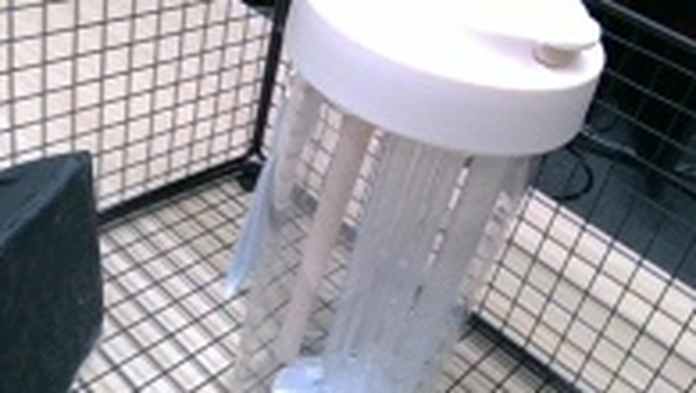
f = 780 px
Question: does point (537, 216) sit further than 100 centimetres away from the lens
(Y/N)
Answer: N

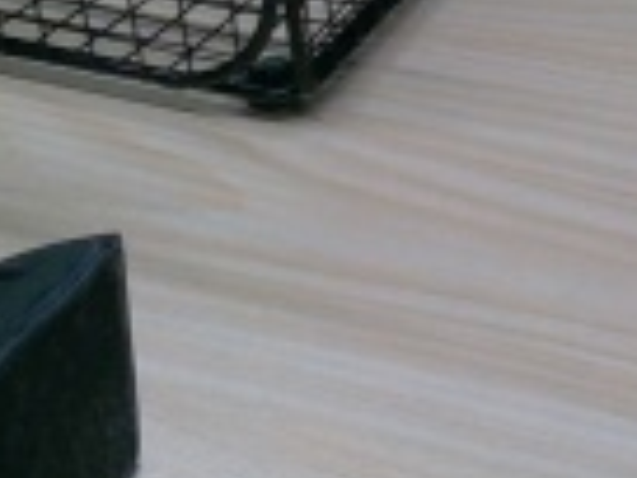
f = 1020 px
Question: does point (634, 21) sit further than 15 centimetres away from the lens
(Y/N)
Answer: Y

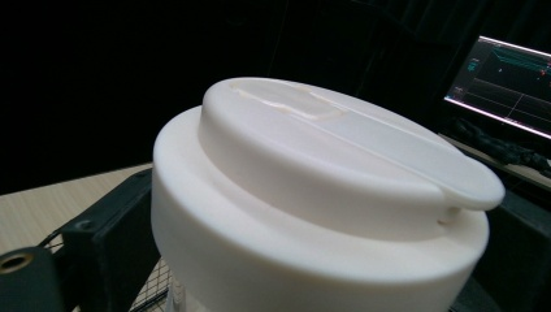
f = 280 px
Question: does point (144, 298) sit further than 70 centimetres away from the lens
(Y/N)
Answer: N

